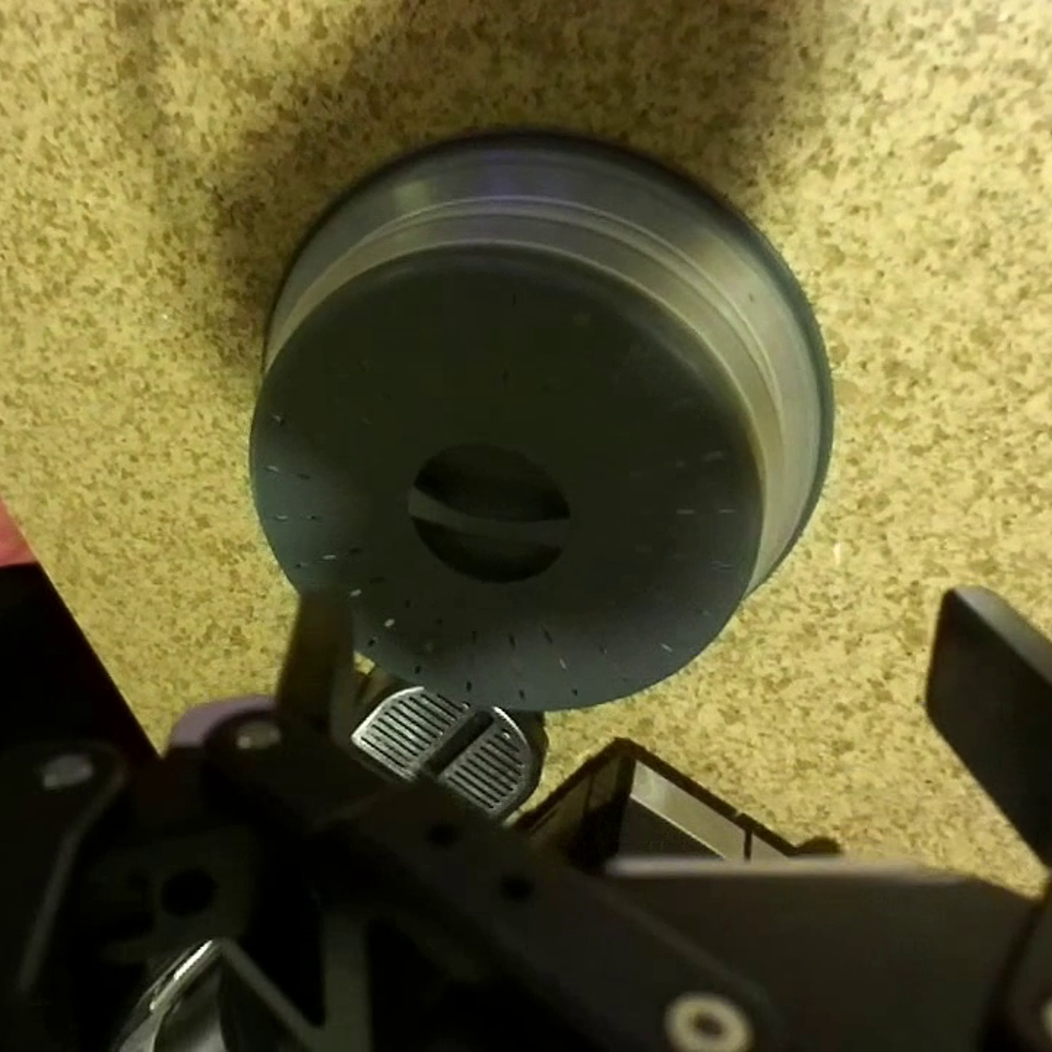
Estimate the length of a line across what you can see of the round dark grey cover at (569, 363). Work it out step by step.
True size ~ 23.9 cm
Opposite edges: (376, 659), (688, 183)
Size in pixels = sqrt((688 - 376)**2 + (659 - 183)**2) = 569 px
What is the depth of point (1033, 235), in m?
0.402
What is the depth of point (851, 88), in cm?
39.1
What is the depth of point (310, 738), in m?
0.116
